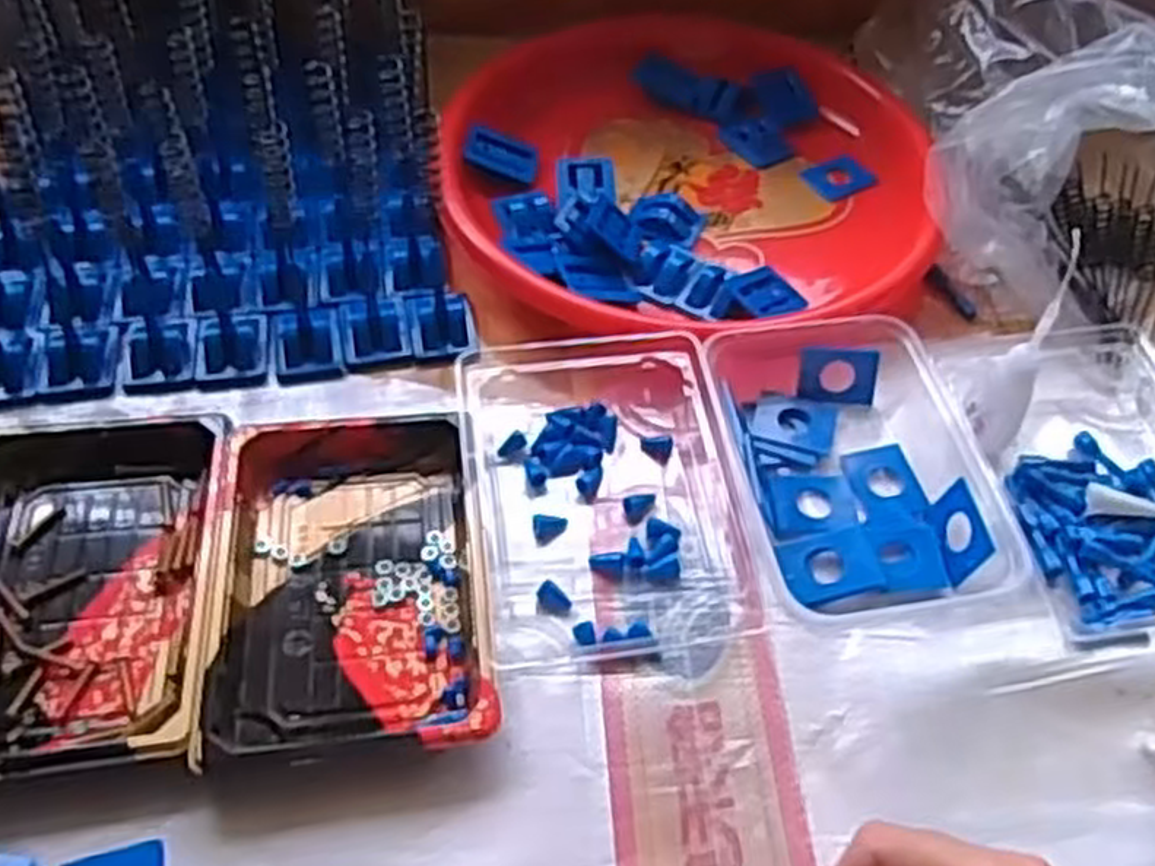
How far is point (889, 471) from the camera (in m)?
0.513
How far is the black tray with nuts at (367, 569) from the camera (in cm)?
47.4
